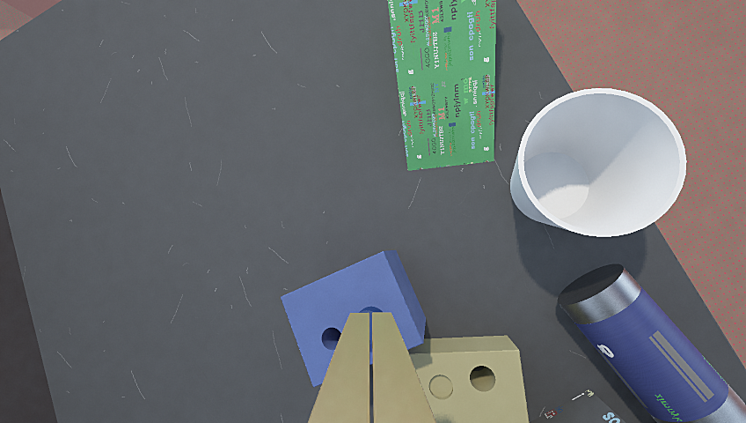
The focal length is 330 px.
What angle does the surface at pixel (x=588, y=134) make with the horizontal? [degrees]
80°

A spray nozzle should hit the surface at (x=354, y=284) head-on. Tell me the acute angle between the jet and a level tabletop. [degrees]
90°

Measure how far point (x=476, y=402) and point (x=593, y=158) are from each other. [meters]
0.189 m

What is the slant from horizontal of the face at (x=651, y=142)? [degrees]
81°

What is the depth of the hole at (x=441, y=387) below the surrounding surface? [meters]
0.004 m

